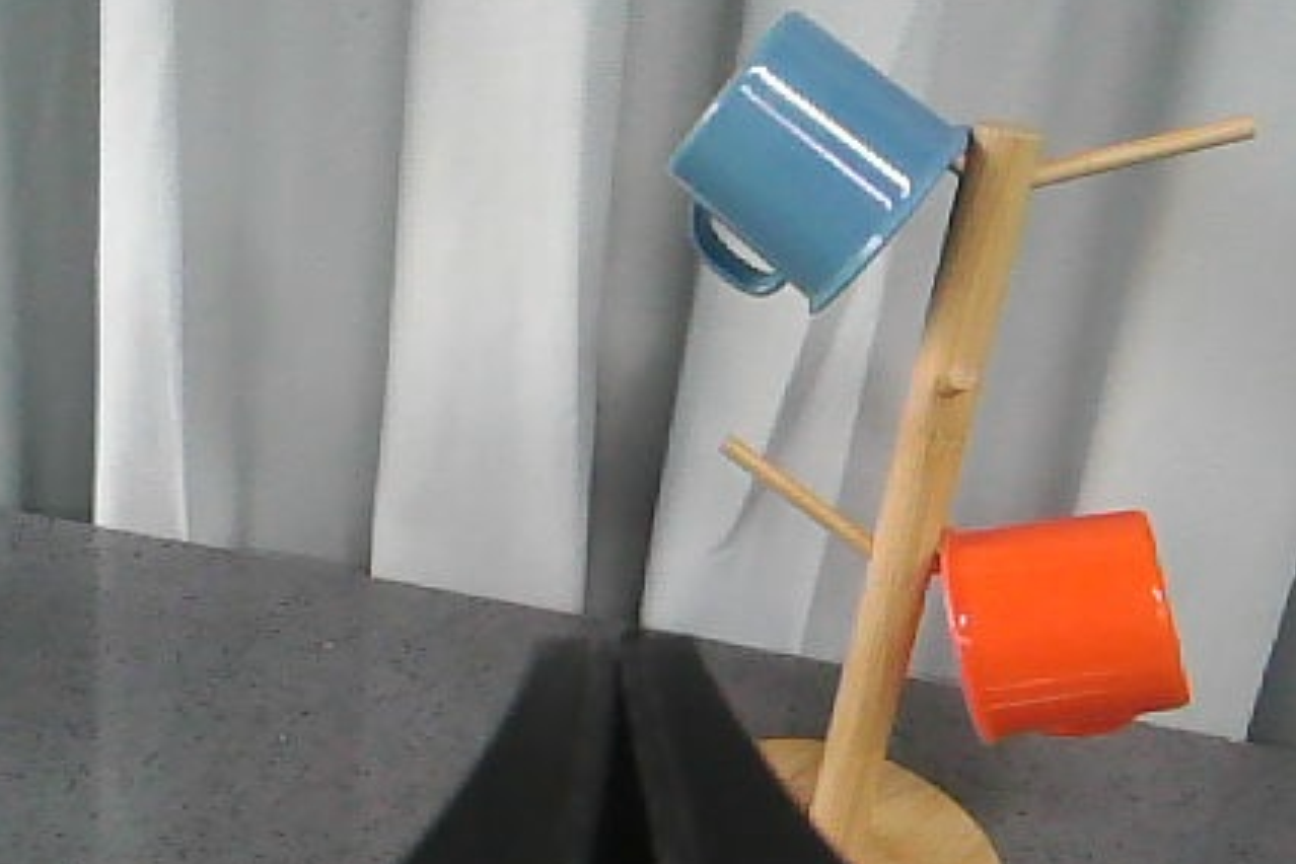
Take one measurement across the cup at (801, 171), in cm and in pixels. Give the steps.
Real span: about 6.4 cm
Edge pixels: (714, 104), (886, 235)
Span in pixels = sqrt((886 - 714)^2 + (235 - 104)^2) = 216 px
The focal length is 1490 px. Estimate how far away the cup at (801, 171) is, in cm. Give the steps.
Depth = focal length * real span / span in pixels = 1490 * 6.4 / 216 = 44.1 cm
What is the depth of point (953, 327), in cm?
46.7
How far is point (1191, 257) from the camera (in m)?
0.60
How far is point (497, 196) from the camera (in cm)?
62.6
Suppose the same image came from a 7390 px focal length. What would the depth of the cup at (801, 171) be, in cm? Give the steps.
Depth = focal length * real span / span in pixels = 7390 * 6.4 / 216 = 219.0 cm
